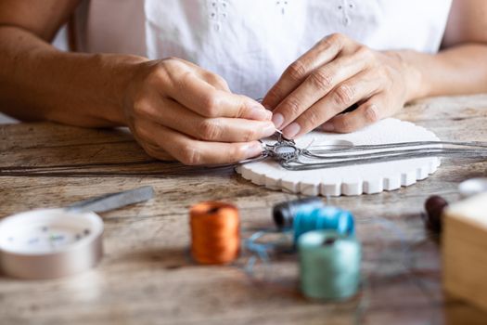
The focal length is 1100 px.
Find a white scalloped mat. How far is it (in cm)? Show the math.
Position in the image: (353, 173)
Edge pixels: (246, 178), (439, 158)
Size in pixels = sqrt((439 - 246)^2 + (178 - 158)^2) = 194 px
Physical size ≈ 13.7 cm
Distance from the camera = focal length * physical size / size in pixels = 1100 * 13.7 / 194 = 77.7 cm
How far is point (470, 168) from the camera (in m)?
0.800
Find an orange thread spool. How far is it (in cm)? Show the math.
Position in the image: (214, 232)
Edge pixels: (212, 201), (217, 263)
Size in pixels = sqrt((217 - 212)^2 + (263 - 201)^2) = 62 px
Physical size ≈ 3.7 cm
Distance from the camera = focal length * physical size / size in pixels = 1100 * 3.7 / 62 = 65.6 cm
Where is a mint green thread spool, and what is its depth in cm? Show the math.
Position in the image: (329, 265)
Edge pixels: (321, 230), (337, 299)
Size in pixels = sqrt((337 - 321)^2 + (299 - 230)^2) = 71 px
Physical size ≈ 4.0 cm
Distance from the camera = focal length * physical size / size in pixels = 1100 * 4.0 / 71 = 62.0 cm
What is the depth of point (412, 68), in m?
0.977
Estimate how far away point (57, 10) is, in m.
1.036
